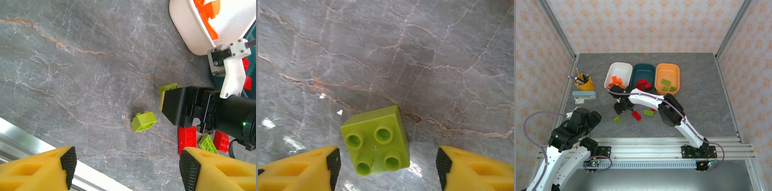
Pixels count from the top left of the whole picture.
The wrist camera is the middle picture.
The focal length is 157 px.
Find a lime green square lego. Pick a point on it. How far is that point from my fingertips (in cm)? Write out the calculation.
Where the fingertips would meet: at (388, 152), depth ~ 9.3 cm
Lime green square lego: at (376, 145), depth ~ 8.3 cm
Forward = object depth - fingertip depth = 8.3 - 9.3 = -1.0 cm
Right of the fingertips ~ -0.6 cm
Down from the fingertips ~ -0.8 cm
Distance = sqrt(forward**2 + right**2 + down**2) = sqrt((-1.0)**2 + (-0.6)**2 + (-0.8)**2) = 1.4 cm
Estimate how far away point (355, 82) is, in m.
0.098
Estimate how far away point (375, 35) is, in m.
0.090
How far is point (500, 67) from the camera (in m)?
0.086
